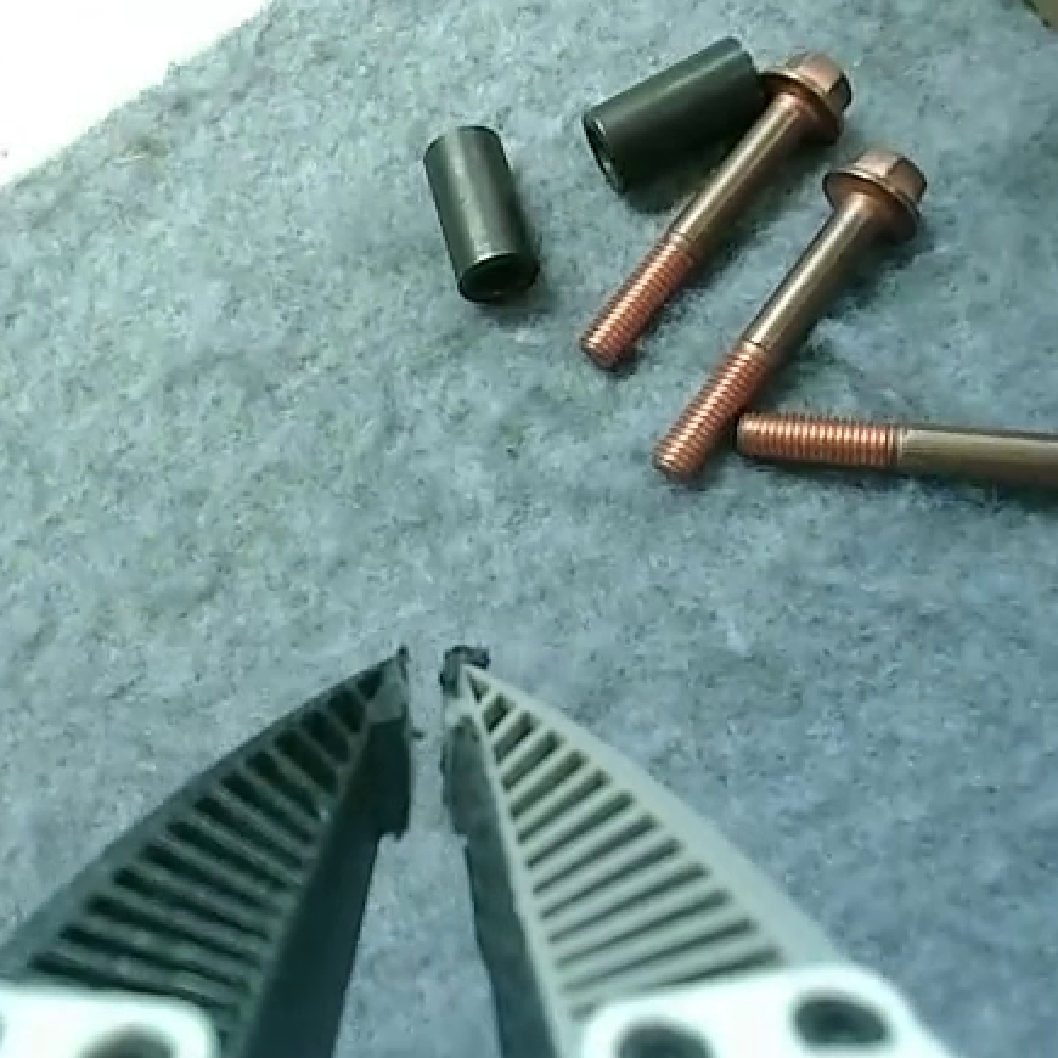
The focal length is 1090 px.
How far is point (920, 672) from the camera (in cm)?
19.3
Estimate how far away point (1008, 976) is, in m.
0.18
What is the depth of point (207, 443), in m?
0.24
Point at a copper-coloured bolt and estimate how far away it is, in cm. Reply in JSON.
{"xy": [808, 93], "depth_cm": 21.7}
